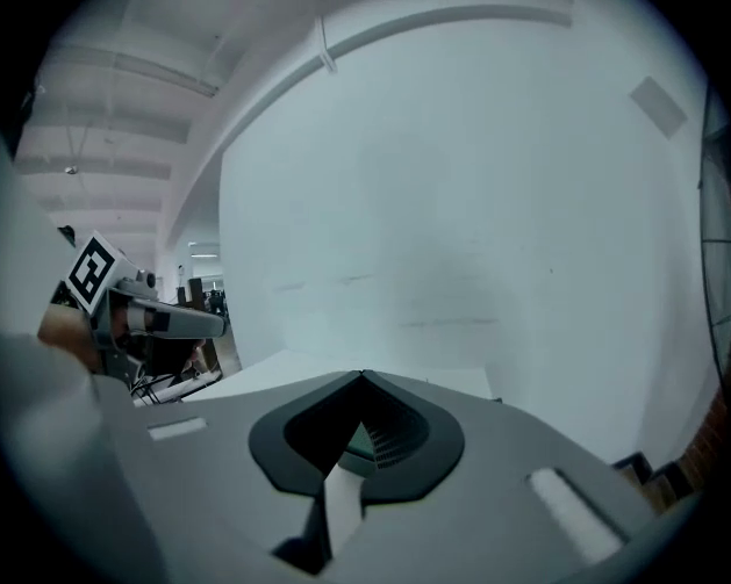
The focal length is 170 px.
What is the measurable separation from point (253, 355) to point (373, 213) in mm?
953

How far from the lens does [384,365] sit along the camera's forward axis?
532 mm

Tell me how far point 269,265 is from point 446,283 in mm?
665

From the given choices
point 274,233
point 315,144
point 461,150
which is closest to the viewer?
point 461,150

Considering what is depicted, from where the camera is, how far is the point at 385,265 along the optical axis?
1.565ft

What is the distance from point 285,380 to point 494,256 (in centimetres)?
68.7

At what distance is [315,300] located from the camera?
1.961 feet

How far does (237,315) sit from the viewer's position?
2.821 feet

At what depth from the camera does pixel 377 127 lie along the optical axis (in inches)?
15.89

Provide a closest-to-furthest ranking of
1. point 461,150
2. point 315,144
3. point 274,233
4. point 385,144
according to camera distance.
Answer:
point 461,150 → point 385,144 → point 315,144 → point 274,233

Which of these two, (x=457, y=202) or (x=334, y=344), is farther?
(x=334, y=344)

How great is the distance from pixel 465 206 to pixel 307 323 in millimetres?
623

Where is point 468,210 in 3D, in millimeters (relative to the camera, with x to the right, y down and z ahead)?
(249, -195, 364)

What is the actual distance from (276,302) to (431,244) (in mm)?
629

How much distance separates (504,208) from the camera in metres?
0.326

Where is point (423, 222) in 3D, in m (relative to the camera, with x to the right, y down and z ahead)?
(0.147, -0.176, 0.414)

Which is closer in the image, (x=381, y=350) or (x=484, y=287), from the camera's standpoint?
(x=484, y=287)

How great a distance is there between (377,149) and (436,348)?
0.591 meters

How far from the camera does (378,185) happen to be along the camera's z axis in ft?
1.448

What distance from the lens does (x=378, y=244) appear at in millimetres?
475

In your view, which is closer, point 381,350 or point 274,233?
point 381,350

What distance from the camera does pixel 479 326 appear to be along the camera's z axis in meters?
0.398

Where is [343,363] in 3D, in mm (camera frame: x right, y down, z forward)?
(-76, 249, 578)
